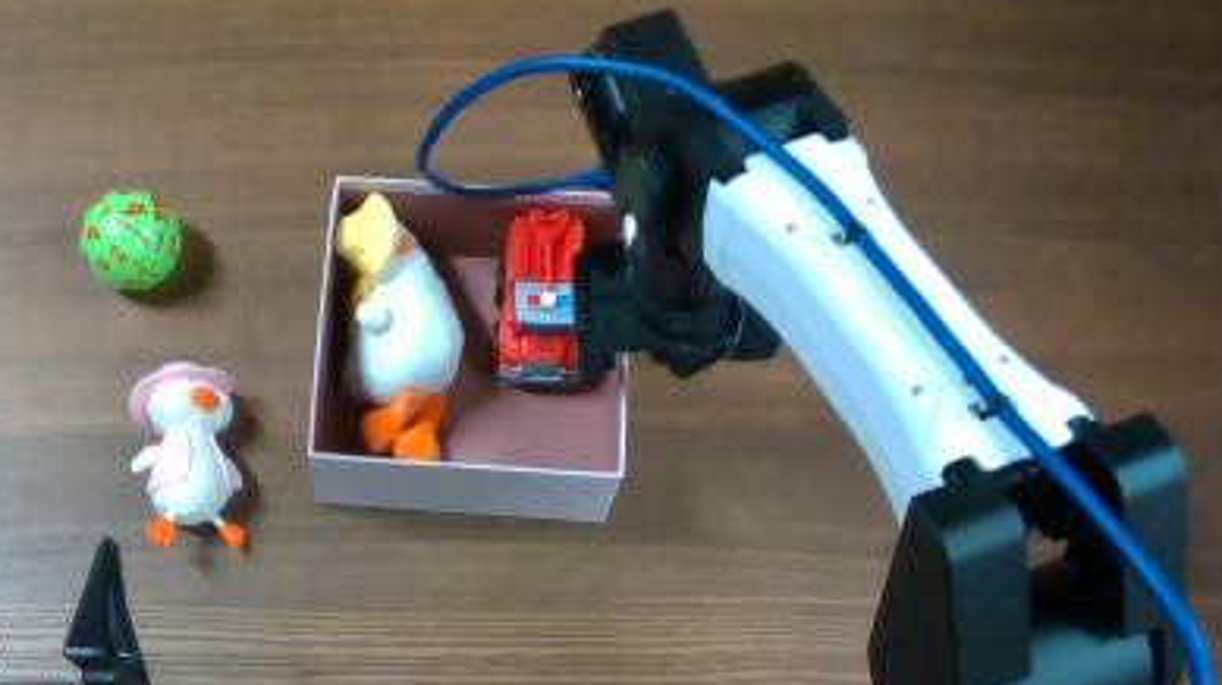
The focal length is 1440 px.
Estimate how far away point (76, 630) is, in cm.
69.3
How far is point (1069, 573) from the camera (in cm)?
52.6
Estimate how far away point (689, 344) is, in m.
0.777
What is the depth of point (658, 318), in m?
0.759
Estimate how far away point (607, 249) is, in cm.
79.3
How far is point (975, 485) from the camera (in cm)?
47.8
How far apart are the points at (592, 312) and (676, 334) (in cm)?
4.8
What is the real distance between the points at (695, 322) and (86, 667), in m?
0.358
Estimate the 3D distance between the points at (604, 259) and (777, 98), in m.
0.193
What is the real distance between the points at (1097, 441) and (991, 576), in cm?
6.0
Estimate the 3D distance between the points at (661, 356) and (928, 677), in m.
0.313
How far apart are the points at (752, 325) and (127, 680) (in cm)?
37.9
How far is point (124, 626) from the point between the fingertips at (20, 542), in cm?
7.3
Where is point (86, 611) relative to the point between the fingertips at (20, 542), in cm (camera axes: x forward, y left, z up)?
-5.0, -4.6, -3.3
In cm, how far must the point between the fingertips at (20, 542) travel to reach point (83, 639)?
9.2
